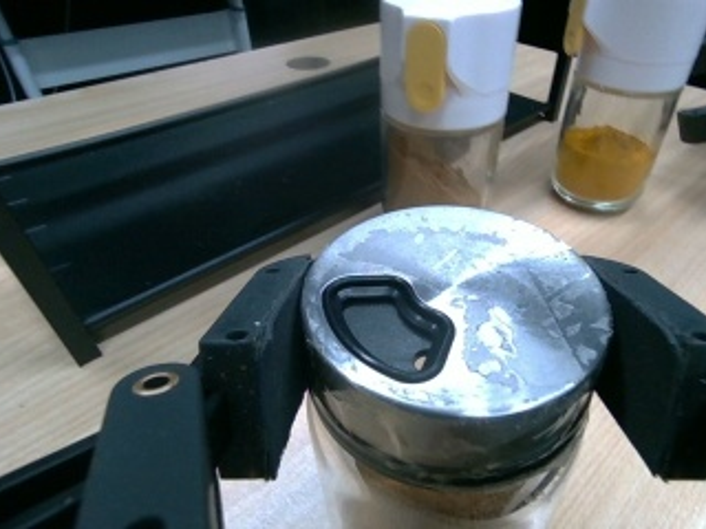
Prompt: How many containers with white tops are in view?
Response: Two

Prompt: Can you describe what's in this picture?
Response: A black gripper is holding a metal-lidded jar over a light wood-look table, with two white-topped clear containers of powder and a black rack behind it.

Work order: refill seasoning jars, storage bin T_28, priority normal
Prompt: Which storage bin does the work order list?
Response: The work order lists storage bin T_28.

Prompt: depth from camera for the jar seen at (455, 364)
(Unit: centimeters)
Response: 7.3

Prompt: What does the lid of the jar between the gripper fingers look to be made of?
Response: It looks like shiny metal, with a worn film on top.

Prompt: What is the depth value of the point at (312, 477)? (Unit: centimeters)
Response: 18.5

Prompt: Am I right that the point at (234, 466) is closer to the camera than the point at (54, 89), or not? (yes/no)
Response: Yes.

